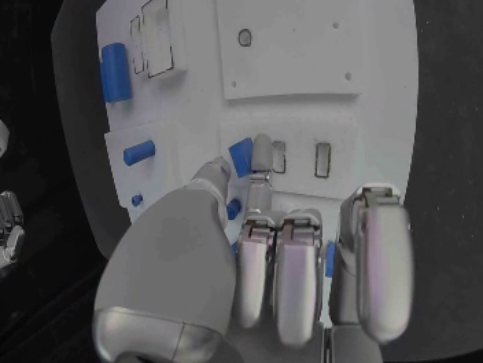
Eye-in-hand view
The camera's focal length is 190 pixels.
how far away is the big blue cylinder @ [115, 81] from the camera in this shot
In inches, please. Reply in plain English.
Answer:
7.6 in, roughly.
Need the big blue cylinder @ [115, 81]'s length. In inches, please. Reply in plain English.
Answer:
Roughly 2.3 in.
